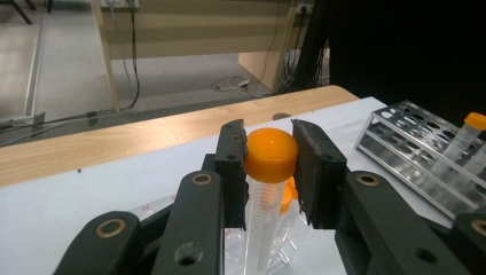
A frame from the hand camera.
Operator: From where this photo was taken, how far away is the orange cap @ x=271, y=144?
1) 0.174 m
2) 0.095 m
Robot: 2
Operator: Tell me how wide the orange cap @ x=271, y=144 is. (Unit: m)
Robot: 0.018 m.
